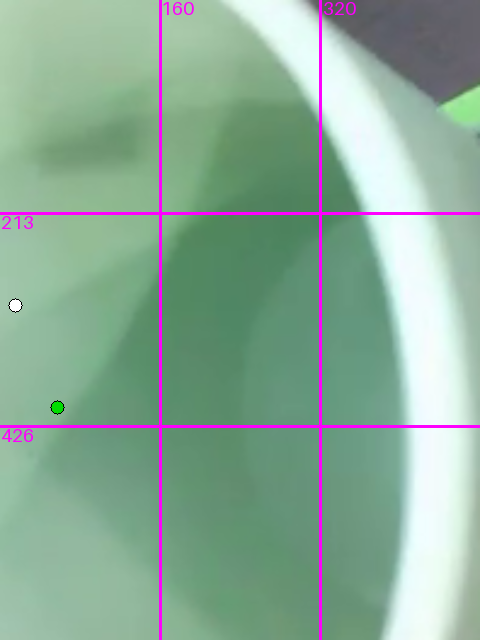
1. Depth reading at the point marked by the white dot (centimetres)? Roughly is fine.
12cm.
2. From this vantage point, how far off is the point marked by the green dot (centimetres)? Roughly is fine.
12cm.
